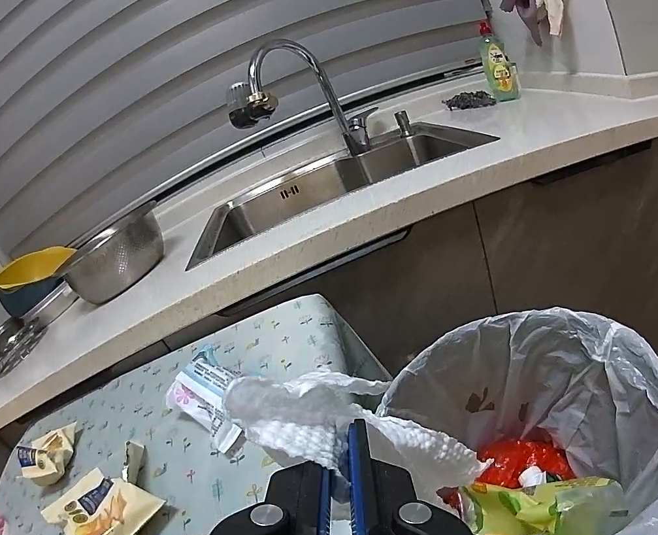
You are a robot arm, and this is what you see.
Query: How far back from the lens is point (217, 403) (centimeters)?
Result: The estimated depth of point (217, 403) from the camera is 34.0 cm.
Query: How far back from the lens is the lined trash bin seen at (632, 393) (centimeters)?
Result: The estimated depth of the lined trash bin seen at (632, 393) from the camera is 25.1 cm.
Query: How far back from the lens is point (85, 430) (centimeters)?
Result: The estimated depth of point (85, 430) from the camera is 48.3 cm.
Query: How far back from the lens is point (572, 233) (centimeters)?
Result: The estimated depth of point (572, 233) from the camera is 59.7 cm.
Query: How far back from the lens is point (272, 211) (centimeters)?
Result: The estimated depth of point (272, 211) from the camera is 100.1 cm.
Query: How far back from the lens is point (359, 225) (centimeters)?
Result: The estimated depth of point (359, 225) from the camera is 53.4 cm.
